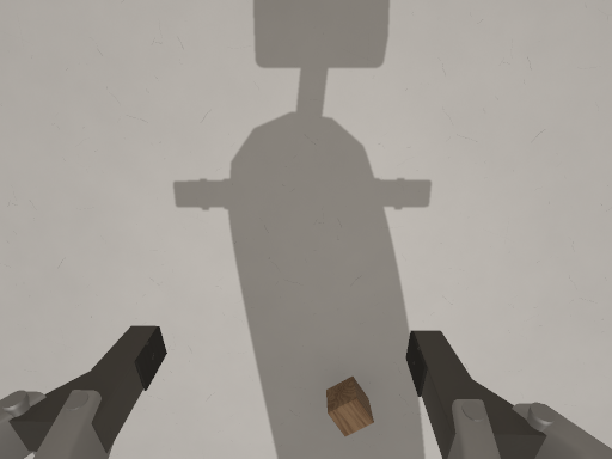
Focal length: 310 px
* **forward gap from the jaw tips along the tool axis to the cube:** 77 mm
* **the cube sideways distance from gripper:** 37 mm to the right
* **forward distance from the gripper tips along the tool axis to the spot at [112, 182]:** 135 mm
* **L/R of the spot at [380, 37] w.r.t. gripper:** right
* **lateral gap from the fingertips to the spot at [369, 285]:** 52 mm to the right
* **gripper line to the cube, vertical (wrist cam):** 143 mm down
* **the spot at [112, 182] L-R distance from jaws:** 135 mm to the left
